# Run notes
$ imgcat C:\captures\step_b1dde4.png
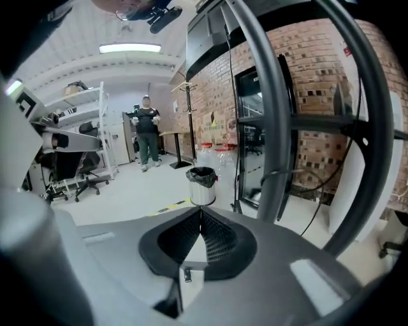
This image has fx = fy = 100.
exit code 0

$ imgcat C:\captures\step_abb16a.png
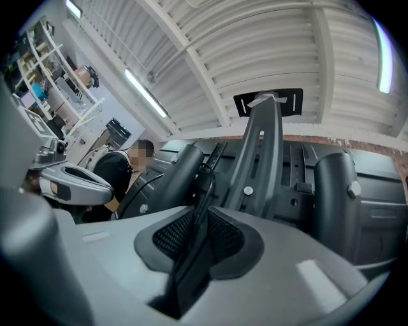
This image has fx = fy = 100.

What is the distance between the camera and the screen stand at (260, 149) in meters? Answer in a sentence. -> Its depth is about 0.15 metres.
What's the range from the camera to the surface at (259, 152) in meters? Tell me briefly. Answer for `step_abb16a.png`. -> Somewhere near 0.15 metres.
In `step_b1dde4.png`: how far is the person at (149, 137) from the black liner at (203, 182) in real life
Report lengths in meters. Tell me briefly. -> Just about 1.77 metres.
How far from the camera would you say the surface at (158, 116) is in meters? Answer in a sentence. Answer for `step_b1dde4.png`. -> It's 1.86 metres away.
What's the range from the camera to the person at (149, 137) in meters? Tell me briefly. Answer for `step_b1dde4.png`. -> Roughly 1.85 metres from the viewpoint.
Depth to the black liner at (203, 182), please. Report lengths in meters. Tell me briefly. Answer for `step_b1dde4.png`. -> About 0.66 metres.
